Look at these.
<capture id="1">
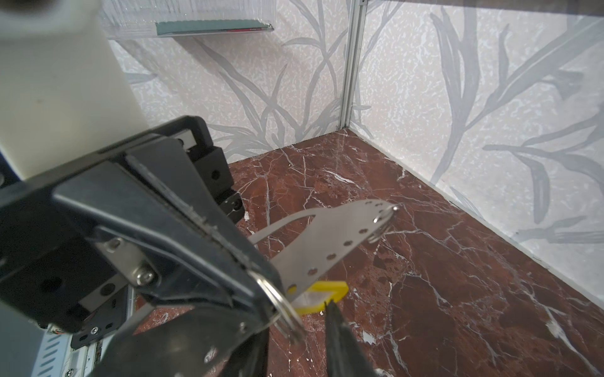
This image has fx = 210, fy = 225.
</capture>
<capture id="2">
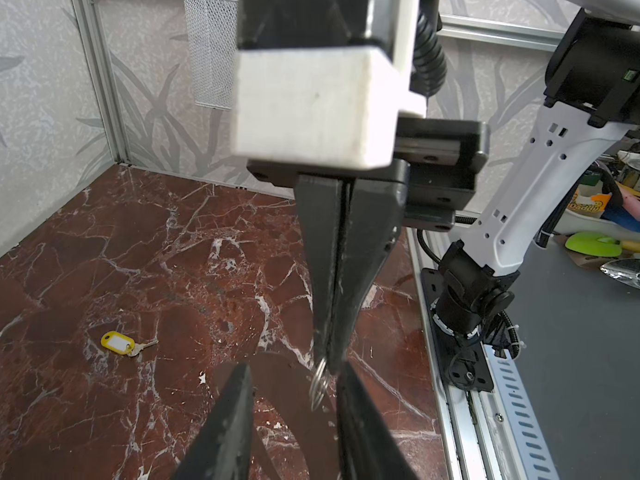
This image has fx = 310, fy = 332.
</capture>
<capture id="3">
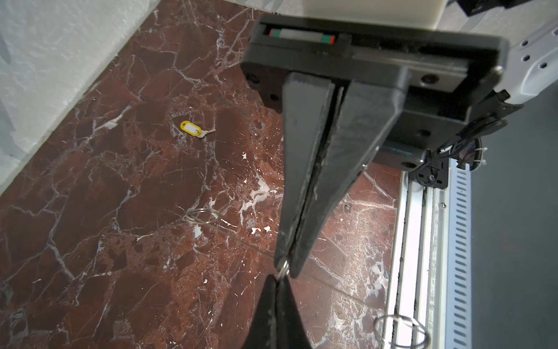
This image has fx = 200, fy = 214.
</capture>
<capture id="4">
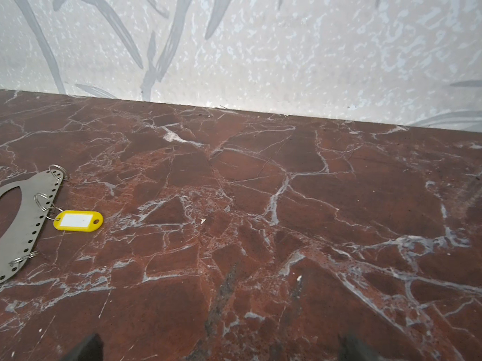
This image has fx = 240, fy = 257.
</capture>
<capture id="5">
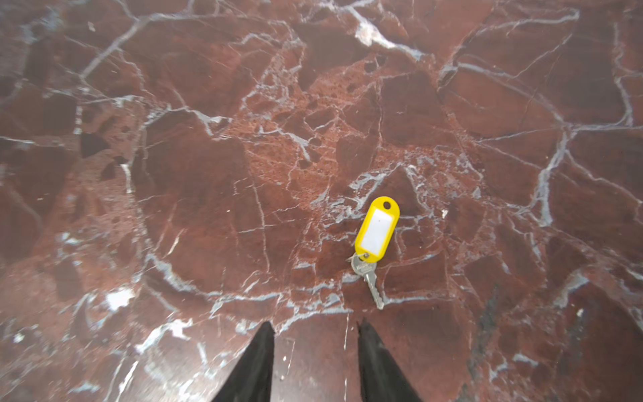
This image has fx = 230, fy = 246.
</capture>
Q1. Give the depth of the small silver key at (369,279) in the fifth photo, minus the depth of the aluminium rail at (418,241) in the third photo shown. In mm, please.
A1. -190 millimetres

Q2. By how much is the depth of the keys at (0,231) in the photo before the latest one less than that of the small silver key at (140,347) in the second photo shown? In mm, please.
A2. 195 millimetres

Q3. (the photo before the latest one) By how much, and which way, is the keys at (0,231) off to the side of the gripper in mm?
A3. left by 217 millimetres

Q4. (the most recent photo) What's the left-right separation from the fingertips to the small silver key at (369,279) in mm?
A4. right by 42 millimetres

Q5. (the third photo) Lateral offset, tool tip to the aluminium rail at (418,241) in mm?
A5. right by 255 millimetres

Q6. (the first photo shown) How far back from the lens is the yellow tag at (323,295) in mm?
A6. about 94 millimetres

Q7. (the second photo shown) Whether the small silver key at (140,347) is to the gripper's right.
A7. no

